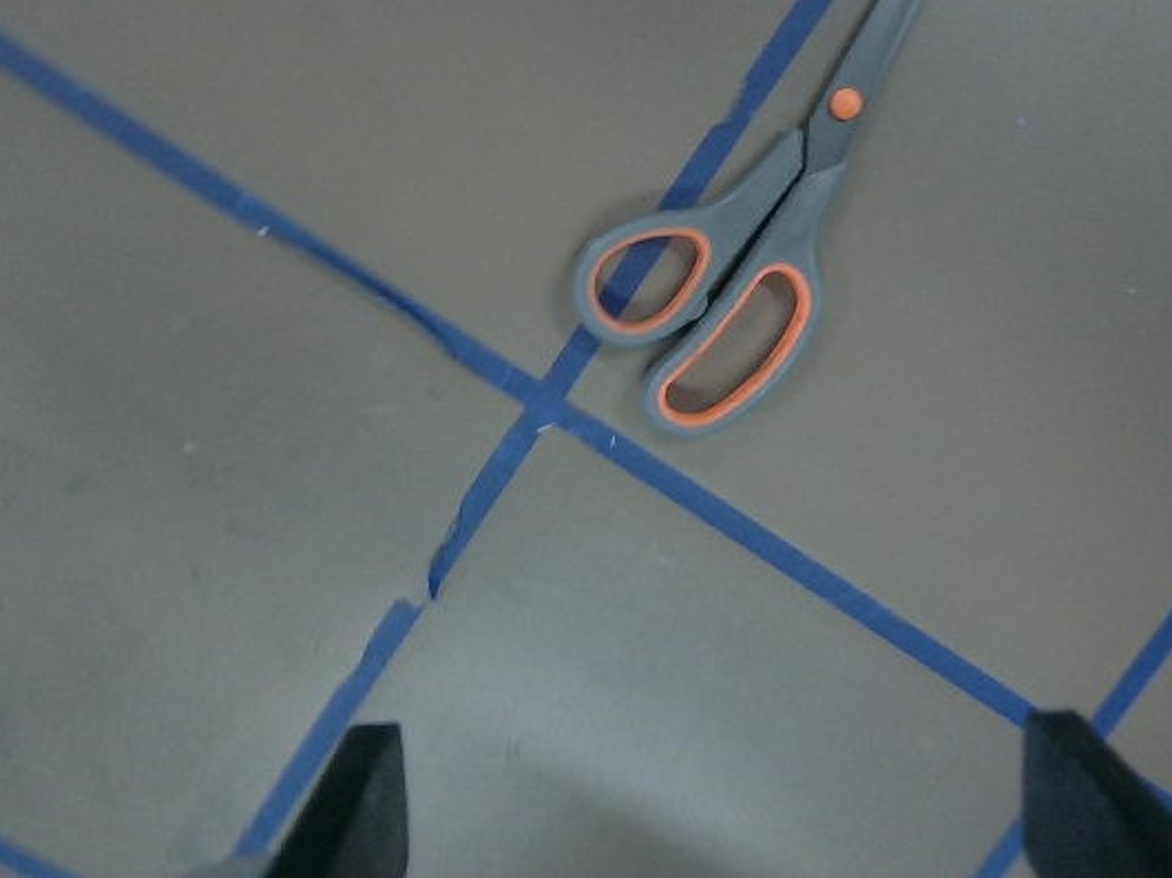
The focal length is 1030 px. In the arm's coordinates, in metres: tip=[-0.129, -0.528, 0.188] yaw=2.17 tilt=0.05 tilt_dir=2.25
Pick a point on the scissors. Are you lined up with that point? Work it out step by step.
Scissors: at (755, 233)
Where the gripper would land: (640, 478)
Offset right in the picture ≈ 0.039 m
Offset up in the picture ≈ 0.084 m
Picture right, in the arm's axes = (cos(yaw), sin(yaw)) = (cos(2.17), sin(2.17)) = (-0.564, 0.826)
Picture up, in the arm's axes = (-sin(yaw), cos(yaw)) = (-0.826, -0.564)
Move = offset right * picture right + offset up * picture up = 0.039 * (-0.564, 0.826) + 0.084 * (-0.826, -0.564) = (-0.091, -0.015) m
Target = tip + move = (-0.129, -0.528) + (-0.091, -0.015) = (-0.220, -0.543) m
Length of the move = sqrt((-0.091)^2 + (-0.015)^2) = 0.092 m
Lined up (within 0.02 m)? 0.092 >= 0.02, so no
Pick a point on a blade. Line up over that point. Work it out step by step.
Blade: at (863, 67)
Where the gripper would land: (640, 478)
Offset right in the picture ≈ 0.076 m
Offset up in the picture ≈ 0.137 m
Picture right, in the arm's axes = (cos(yaw), sin(yaw)) = (cos(2.17), sin(2.17)) = (-0.564, 0.826)
Picture up, in the arm's axes = (-sin(yaw), cos(yaw)) = (-0.826, -0.564)
Move = offset right * picture right + offset up * picture up = 0.076 * (-0.564, 0.826) + 0.137 * (-0.826, -0.564) = (-0.156, -0.014) m
Target = tip + move = (-0.129, -0.528) + (-0.156, -0.014) = (-0.285, -0.542) m
Length of the move = sqrt((-0.156)^2 + (-0.014)^2) = 0.157 m
Lined up to begin with (within 0.02 m)? 0.157 >= 0.02, so no
